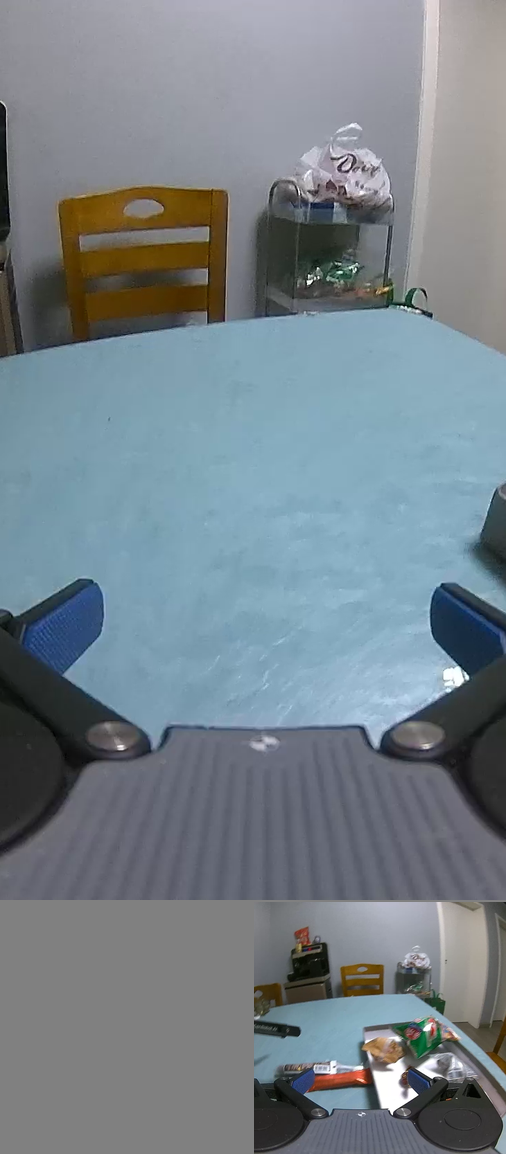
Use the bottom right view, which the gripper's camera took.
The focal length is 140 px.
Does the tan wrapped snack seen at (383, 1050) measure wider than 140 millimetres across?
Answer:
No
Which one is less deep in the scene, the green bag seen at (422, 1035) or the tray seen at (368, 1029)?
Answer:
The green bag
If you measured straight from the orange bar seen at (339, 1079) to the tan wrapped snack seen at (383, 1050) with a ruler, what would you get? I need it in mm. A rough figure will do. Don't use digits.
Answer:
Ninety-one millimetres
